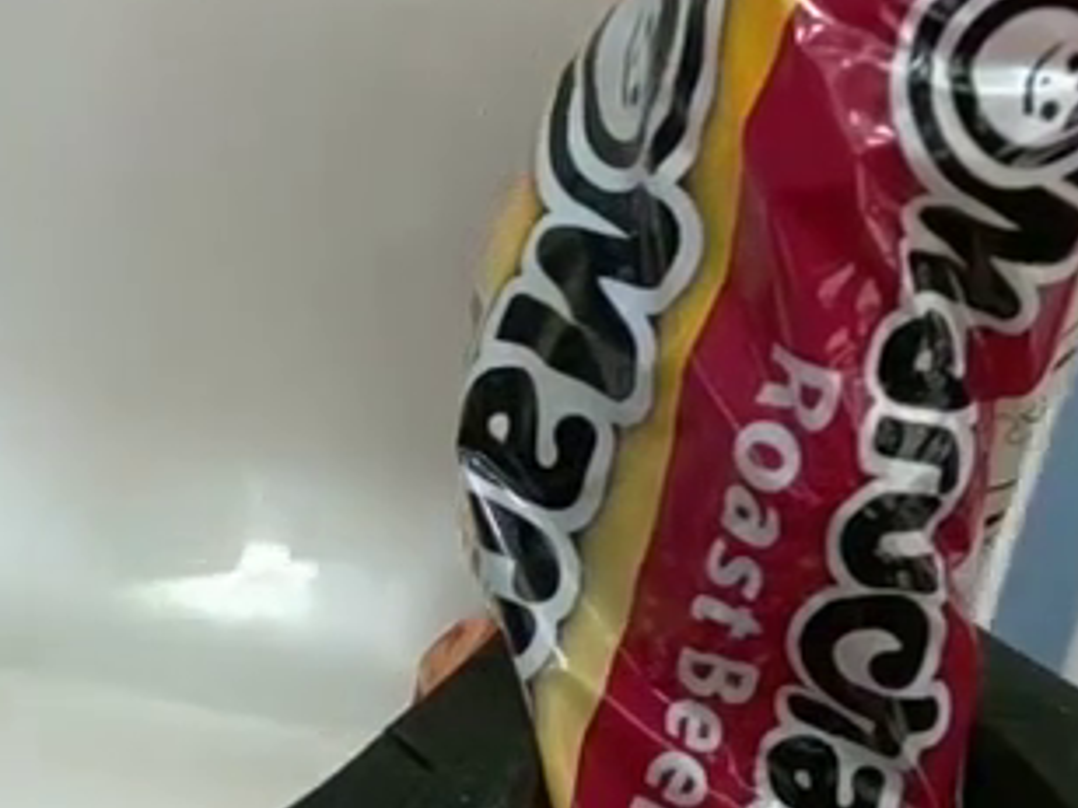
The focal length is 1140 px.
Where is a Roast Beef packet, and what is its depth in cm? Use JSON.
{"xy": [848, 397], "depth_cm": 6.5}
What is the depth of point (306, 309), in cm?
17.5
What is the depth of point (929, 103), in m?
0.062
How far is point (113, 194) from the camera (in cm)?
16.7
